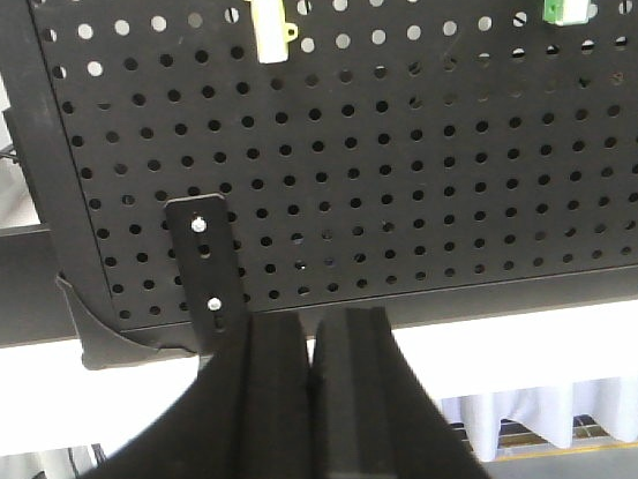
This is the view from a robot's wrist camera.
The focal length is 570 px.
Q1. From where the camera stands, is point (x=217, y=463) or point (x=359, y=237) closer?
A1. point (x=217, y=463)

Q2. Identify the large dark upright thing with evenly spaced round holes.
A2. It is a perforated panel, like a pegboard.

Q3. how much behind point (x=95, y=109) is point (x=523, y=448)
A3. 41.0 inches

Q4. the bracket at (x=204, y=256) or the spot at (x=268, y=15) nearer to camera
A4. the spot at (x=268, y=15)

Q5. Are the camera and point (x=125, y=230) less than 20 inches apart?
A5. yes

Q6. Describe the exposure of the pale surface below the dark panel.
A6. Overexposed, almost pure white

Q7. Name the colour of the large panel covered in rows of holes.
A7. Black or dark grey

